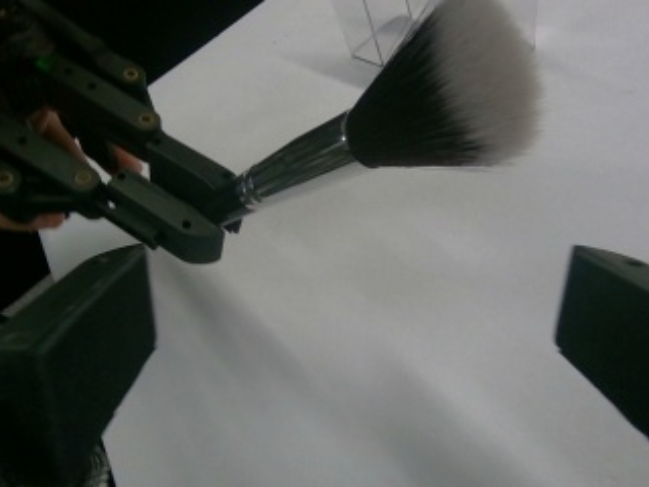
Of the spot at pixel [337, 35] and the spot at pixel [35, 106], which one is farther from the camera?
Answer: the spot at pixel [337, 35]
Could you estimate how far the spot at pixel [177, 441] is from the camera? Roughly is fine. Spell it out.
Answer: twenty-one centimetres
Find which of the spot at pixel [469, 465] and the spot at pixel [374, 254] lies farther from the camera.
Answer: the spot at pixel [374, 254]
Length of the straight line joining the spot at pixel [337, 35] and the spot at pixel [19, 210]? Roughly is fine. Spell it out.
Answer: thirty-two centimetres
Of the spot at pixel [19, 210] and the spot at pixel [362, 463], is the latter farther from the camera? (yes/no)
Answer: yes
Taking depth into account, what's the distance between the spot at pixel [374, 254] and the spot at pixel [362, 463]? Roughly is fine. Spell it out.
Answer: ten centimetres
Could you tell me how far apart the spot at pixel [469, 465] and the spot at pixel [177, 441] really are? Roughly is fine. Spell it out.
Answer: thirteen centimetres
